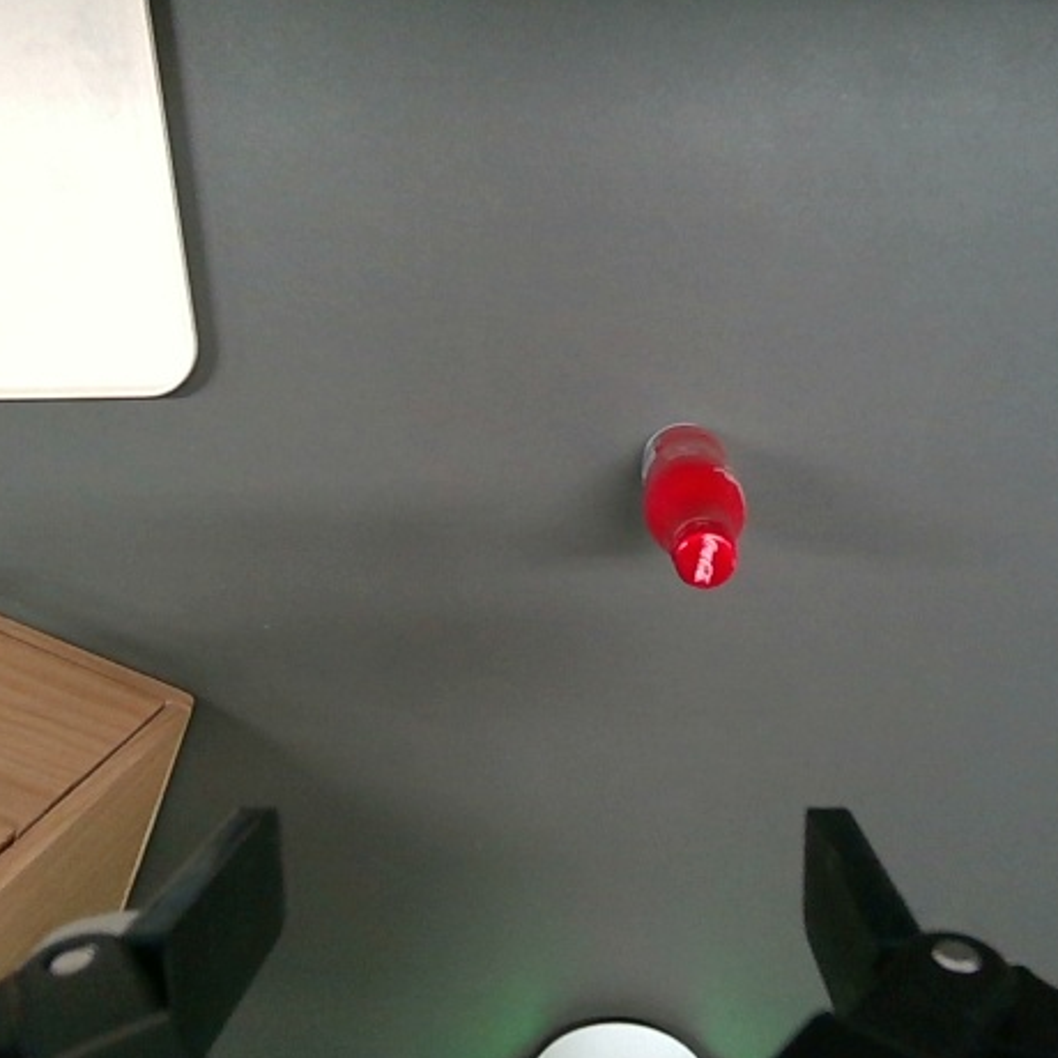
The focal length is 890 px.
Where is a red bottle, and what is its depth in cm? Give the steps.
Pixel: (693, 516)
Edges: (642, 508), (745, 503)
Size in the image = √((745 - 642)² + (508 - 503)²) = 103 px
True size ≈ 5.2 cm
Distance = focal length · true size / size in the image = 890 · 5.2 / 103 = 44.9 cm
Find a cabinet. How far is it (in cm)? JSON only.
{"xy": [1, 762], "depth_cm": 50.3}
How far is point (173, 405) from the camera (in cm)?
57.1
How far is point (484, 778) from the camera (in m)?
0.642
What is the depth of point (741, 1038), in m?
0.703
